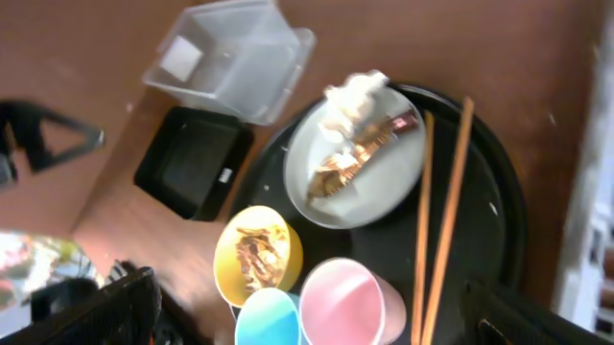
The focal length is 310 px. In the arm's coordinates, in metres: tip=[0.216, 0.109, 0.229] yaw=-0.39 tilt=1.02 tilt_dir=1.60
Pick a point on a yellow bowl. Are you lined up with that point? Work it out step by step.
Yellow bowl: pixel (256, 217)
Going straight down, the gripper lands at: (455, 313)
Offset right in the image ≈ -0.213 m
Offset up in the image ≈ 0.117 m
Image right, in the arm's axes = (cos(yaw), sin(yaw)) = (cos(-0.39), sin(-0.39)) = (0.925, -0.380)
Image up, in the arm's axes = (-sin(yaw), cos(yaw)) = (0.380, 0.925)
Move = offset right × image right + offset up × image up = -0.213 × (0.925, -0.380) + 0.117 × (0.380, 0.925) = (-0.153, 0.189) m
Goal = tip + move = (0.216, 0.109) + (-0.153, 0.189) = (0.063, 0.298) m
Length of the move = √((-0.153)² + 0.189²) = 0.243 m
Lined up (within 0.02 m)? 0.243 ≥ 0.02, so no
